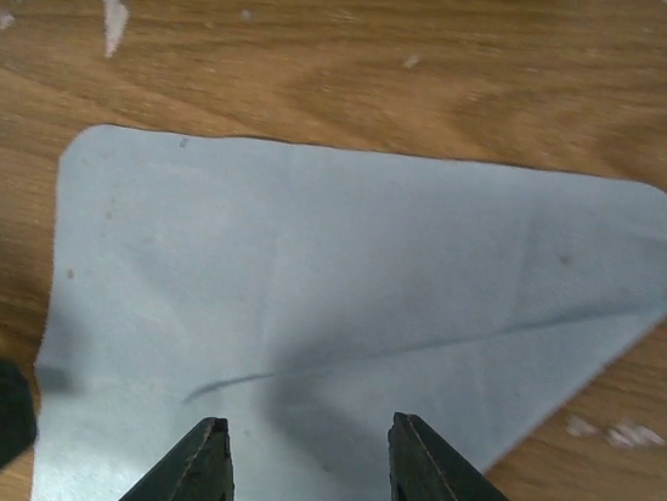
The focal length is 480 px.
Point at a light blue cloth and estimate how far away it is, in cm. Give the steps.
Location: (352, 287)
Opposite edges: (43, 342), (574, 391)
Size in the image = sqrt((574 - 43)^2 + (391 - 342)^2) = 533 px
Actual size ≈ 12.7 cm
Depth = focal length * actual size / size in the image = 480 * 12.7 / 533 = 11.4 cm
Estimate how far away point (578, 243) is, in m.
0.098
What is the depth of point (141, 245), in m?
0.116
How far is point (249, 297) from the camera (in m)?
0.111
